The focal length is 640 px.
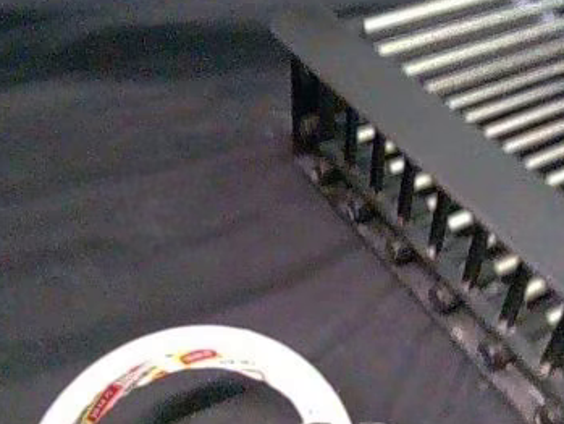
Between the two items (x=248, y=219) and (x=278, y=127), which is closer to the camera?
(x=248, y=219)

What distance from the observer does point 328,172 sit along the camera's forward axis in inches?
12.88

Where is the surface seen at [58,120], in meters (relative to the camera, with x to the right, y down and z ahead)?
(-0.132, -0.054, 0.390)

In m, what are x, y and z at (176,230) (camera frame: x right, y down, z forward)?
(-0.051, 0.009, 0.314)

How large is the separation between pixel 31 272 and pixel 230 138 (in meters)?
0.132

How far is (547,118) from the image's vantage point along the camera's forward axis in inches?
14.35

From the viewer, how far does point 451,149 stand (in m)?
0.211

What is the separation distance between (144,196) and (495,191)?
0.195 m

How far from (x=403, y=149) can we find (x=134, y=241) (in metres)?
0.150

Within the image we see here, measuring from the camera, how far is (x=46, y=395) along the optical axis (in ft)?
0.808

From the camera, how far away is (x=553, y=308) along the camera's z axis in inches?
10.18

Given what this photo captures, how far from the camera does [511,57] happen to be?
15.19 inches

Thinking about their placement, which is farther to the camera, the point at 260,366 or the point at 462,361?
the point at 462,361

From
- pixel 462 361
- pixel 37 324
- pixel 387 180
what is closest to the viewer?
pixel 462 361

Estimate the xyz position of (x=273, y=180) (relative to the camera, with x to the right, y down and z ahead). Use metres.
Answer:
(-0.004, -0.016, 0.341)

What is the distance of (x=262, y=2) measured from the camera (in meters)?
0.508

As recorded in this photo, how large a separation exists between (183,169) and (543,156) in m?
0.192

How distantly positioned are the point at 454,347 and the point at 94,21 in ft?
1.216

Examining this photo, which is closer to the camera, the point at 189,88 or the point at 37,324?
the point at 37,324

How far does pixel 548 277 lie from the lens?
0.548 feet

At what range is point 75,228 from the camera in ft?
1.042

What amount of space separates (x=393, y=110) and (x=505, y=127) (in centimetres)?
14.6

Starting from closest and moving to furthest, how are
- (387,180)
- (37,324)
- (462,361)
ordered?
(462,361)
(37,324)
(387,180)
